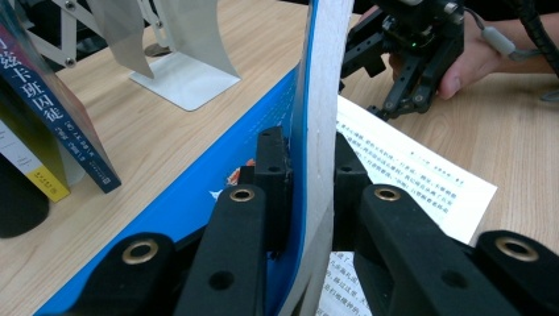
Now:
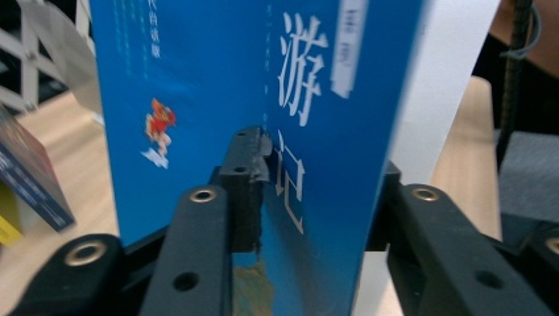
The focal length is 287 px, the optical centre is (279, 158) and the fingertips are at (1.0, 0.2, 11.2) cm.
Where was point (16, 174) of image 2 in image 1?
[65, 127]
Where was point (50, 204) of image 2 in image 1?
[97, 162]
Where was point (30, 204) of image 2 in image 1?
[79, 160]
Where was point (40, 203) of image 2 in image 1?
[88, 160]
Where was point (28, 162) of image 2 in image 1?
[74, 116]
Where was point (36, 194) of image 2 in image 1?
[84, 149]
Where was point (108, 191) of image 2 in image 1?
[152, 153]
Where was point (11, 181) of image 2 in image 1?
[60, 133]
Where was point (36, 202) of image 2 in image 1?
[84, 158]
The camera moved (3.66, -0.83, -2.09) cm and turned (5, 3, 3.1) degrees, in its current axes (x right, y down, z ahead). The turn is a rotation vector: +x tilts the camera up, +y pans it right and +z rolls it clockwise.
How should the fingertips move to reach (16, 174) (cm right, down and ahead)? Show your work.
In image 1: (65, 127)
Lens distortion: small
With the camera's turn undone = (65, 127) rotated by (-5, -3, -3.1) degrees = (41, 164)
Disparity in x = 41 - 16 = 25 px
Pixels from centre = 41 - 279 = -238 px
Depth = (focal length * move right - pixels from centre * move ahead) / disparity = (287 * 3.66 - (-238) * (-2.09)) / 25 = (1050.42 - 497.42) / 25 = 553 / 25 = 22.1 cm
Right of the camera ~ -20.5 cm
Down from the camera ~ 1.3 cm
Offset = (right, down, depth) - fingertips = (-20.5, 1.3, 22.1) - (1.0, 0.2, 11.2) = (-21.5, 1.1, 10.9) cm
Between the fingers? no
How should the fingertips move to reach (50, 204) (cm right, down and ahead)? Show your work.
In image 1: (97, 162)
Lens distortion: small
With the camera's turn undone = (97, 162) rotated by (-5, -3, -3.1) degrees = (75, 198)
Disparity in x = 75 - 50 = 25 px
Pixels from centre = 75 - 279 = -204 px
Depth = (focal length * move right - pixels from centre * move ahead) / disparity = (287 * 3.66 - (-204) * (-2.09)) / 25 = (1050.42 - 426.36) / 25 = 624.06 / 25 = 25.0 cm
Right of the camera ~ -20.2 cm
Down from the camera ~ 4.1 cm
Offset = (right, down, depth) - fingertips = (-20.2, 4.1, 25.0) - (1.0, 0.2, 11.2) = (-21.2, 3.9, 13.8) cm
Between the fingers? no
